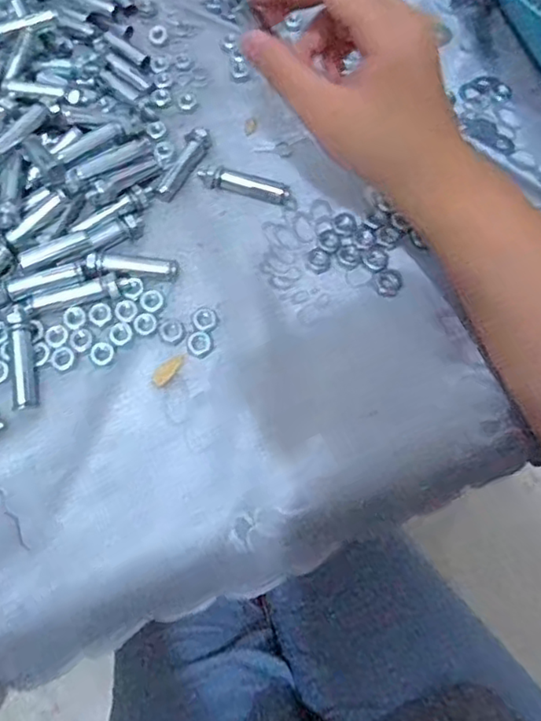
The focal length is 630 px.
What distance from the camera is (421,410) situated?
1.127 feet

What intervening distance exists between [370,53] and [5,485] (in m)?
0.267

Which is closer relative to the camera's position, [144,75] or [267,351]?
[267,351]

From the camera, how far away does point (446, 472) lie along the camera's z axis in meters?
0.341

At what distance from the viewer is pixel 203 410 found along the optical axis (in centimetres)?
33.3

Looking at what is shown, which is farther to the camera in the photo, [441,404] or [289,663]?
[289,663]

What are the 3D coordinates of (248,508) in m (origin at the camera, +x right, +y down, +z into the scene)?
(-0.012, 0.071, 0.328)

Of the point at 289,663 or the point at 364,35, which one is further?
the point at 289,663

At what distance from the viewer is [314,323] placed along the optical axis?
34.8cm

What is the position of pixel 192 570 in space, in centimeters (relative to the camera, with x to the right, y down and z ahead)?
(-3.9, 9.9, 31.9)

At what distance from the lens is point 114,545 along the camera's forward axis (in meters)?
0.313

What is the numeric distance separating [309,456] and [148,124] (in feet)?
0.730

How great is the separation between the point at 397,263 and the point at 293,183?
7.8 cm

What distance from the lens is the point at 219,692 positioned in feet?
1.640

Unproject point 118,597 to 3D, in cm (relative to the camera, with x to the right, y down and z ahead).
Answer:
(-7.3, 10.9, 30.9)

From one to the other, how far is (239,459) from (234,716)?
24.5cm

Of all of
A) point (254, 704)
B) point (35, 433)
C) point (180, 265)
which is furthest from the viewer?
point (254, 704)

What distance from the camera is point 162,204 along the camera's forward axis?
0.364m

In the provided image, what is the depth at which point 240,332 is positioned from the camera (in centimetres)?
34.3

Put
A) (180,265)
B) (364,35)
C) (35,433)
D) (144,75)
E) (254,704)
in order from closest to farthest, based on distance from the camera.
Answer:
1. (364,35)
2. (35,433)
3. (180,265)
4. (144,75)
5. (254,704)

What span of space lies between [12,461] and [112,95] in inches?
9.34

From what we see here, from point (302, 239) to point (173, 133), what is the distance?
0.111 meters

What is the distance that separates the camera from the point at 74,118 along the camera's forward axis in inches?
13.87
